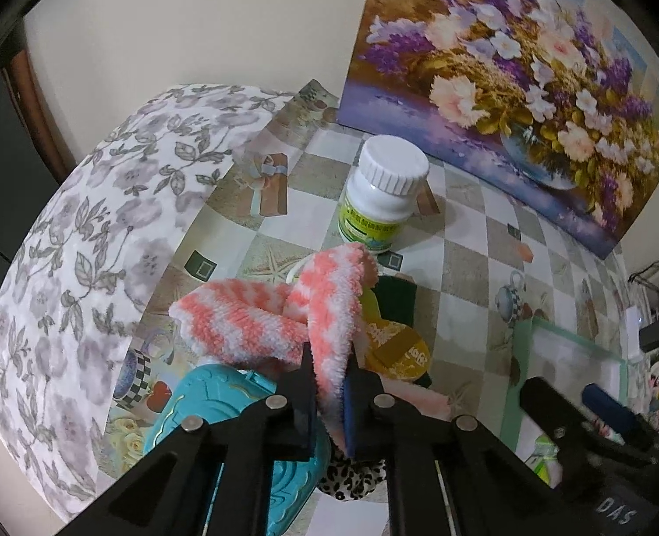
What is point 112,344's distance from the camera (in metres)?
0.175

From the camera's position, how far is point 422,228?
278mm

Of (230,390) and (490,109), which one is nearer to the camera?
(230,390)

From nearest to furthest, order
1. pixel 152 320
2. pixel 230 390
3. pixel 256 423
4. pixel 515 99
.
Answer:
1. pixel 256 423
2. pixel 230 390
3. pixel 152 320
4. pixel 515 99

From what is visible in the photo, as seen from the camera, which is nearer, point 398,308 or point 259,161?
point 398,308

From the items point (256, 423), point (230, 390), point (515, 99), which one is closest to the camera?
point (256, 423)

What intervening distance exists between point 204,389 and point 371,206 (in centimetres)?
16.0

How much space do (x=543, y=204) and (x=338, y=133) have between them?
34.4 centimetres

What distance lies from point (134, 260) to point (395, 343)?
0.248m

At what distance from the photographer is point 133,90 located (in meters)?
0.430

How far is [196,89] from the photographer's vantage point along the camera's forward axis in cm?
38.5

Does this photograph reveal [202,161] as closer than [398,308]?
No

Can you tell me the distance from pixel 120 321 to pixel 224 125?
292 mm

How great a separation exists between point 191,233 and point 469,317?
0.886ft

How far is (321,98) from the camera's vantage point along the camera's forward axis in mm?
375

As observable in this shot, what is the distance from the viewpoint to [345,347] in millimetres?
91

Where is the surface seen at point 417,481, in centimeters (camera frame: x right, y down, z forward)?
(1.9, 4.6, 4.2)

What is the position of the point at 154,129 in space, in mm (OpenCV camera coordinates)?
(-273, -222, 317)

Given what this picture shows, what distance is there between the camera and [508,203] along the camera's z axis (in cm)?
33.0

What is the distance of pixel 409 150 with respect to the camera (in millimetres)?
180

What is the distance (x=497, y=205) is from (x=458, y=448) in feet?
1.202

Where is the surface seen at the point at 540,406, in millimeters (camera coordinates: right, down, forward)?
(102, 64, 86)

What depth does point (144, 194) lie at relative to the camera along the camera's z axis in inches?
10.05
